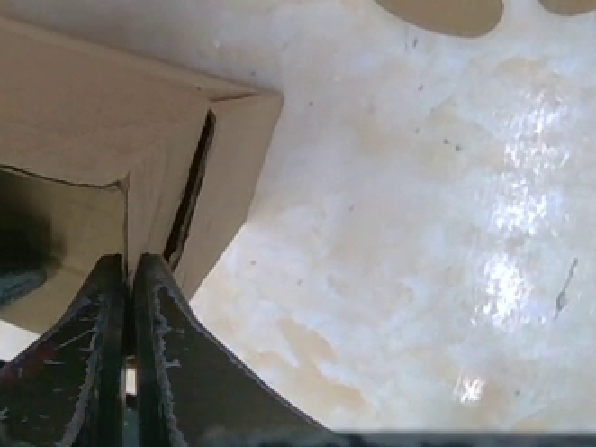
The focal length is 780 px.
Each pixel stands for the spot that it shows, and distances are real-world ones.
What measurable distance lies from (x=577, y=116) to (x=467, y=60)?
0.159 feet

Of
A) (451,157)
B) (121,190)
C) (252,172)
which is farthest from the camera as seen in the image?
(451,157)

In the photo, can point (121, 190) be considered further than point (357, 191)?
No

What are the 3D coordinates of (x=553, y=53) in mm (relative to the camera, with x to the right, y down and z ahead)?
(101, -69, 333)

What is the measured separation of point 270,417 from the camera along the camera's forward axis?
0.08m

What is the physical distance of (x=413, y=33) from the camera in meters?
0.33

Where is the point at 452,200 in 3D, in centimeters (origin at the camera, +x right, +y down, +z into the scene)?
(6.3, -1.0, 34.5)

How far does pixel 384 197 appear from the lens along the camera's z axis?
1.135 ft

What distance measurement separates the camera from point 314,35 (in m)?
0.34

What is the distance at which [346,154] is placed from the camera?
0.34 metres

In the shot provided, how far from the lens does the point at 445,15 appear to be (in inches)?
12.99

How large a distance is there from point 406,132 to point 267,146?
58 millimetres

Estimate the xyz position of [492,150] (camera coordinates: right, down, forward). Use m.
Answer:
(0.078, -0.031, 0.340)

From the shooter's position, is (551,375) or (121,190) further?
(551,375)

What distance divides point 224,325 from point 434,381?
94mm

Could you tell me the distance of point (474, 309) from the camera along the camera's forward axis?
1.155 feet

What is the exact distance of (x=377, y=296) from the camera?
1.158 ft

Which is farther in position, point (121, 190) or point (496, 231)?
point (496, 231)

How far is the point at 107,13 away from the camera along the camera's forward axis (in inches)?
13.32

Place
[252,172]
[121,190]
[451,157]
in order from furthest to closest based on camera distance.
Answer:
[451,157]
[252,172]
[121,190]

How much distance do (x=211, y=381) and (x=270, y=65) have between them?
0.873ft

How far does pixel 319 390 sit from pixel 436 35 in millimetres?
162

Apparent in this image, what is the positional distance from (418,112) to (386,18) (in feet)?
0.14
